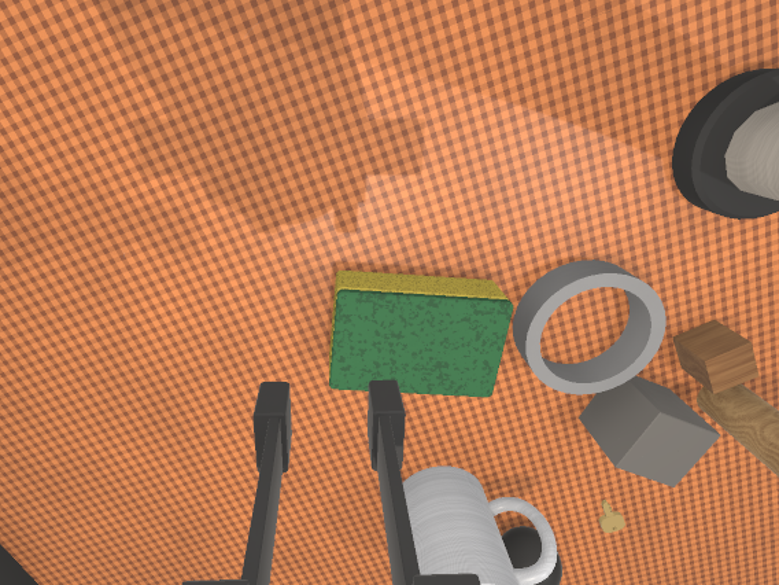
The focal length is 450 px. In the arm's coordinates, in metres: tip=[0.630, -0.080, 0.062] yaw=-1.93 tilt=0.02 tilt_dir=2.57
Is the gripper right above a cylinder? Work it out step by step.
Cylinder: pixel (772, 438)
Spot straight below the gripper: (328, 259)
Error right in the image ≈ 0.295 m
Error up in the image ≈ -0.108 m
Image right, in the arm's axes = (cos(yaw), sin(yaw)) = (cos(-1.93), sin(-1.93)) = (-0.352, -0.936)
Image up, in the arm's axes = (-sin(yaw), cos(yaw)) = (0.936, -0.352)
Move = error right × image right + error up × image up = 0.295 × (-0.352, -0.936) + (-0.108) × (0.936, -0.352) = (-0.205, -0.238) m
Target = tip + move = (0.630, -0.080) + (-0.205, -0.238) = (0.425, -0.318) m
Length of the move = √((-0.205)² + (-0.238)²) = 0.314 m
Lined up (within 0.02 m)? 0.314 ≥ 0.02, so no
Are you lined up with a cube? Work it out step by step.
Cube: pixel (648, 430)
Spot straight below the gripper: (328, 259)
Error right in the image ≈ 0.215 m
Error up in the image ≈ -0.105 m
Image right, in the arm's axes = (cos(yaw), sin(yaw)) = (cos(-1.93), sin(-1.93)) = (-0.352, -0.936)
Image up, in the arm's axes = (-sin(yaw), cos(yaw)) = (0.936, -0.352)
Move = error right × image right + error up × image up = 0.215 × (-0.352, -0.936) + (-0.105) × (0.936, -0.352) = (-0.174, -0.164) m
Target = tip + move = (0.630, -0.080) + (-0.174, -0.164) = (0.456, -0.244) m
Length of the move = √((-0.174)² + (-0.164)²) = 0.239 m
Lined up (within 0.02 m)? 0.239 ≥ 0.02, so no
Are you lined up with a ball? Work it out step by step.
Ball: pixel (528, 551)
Spot straight below the gripper: (328, 259)
Error right in the image ≈ 0.161 m
Error up in the image ≈ -0.245 m
Image right, in the arm's axes = (cos(yaw), sin(yaw)) = (cos(-1.93), sin(-1.93)) = (-0.352, -0.936)
Image up, in the arm's axes = (-sin(yaw), cos(yaw)) = (0.936, -0.352)
Move = error right × image right + error up × image up = 0.161 × (-0.352, -0.936) + (-0.245) × (0.936, -0.352) = (-0.286, -0.064) m
Target = tip + move = (0.630, -0.080) + (-0.286, -0.064) = (0.344, -0.144) m
Length of the move = √((-0.286)² + (-0.064)²) = 0.293 m
Lined up (within 0.02 m)? 0.293 ≥ 0.02, so no
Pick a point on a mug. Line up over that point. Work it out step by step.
Mug: pixel (469, 529)
Spot straight below the gripper: (328, 259)
Error right in the image ≈ 0.099 m
Error up in the image ≈ -0.188 m
Image right, in the arm's axes = (cos(yaw), sin(yaw)) = (cos(-1.93), sin(-1.93)) = (-0.352, -0.936)
Image up, in the arm's axes = (-sin(yaw), cos(yaw)) = (0.936, -0.352)
Move = error right × image right + error up × image up = 0.099 × (-0.352, -0.936) + (-0.188) × (0.936, -0.352) = (-0.211, -0.026) m
Target = tip + move = (0.630, -0.080) + (-0.211, -0.026) = (0.419, -0.106) m
Length of the move = √((-0.211)² + (-0.026)²) = 0.213 m
Lined up to begin with (within 0.02 m)? 0.213 ≥ 0.02, so no
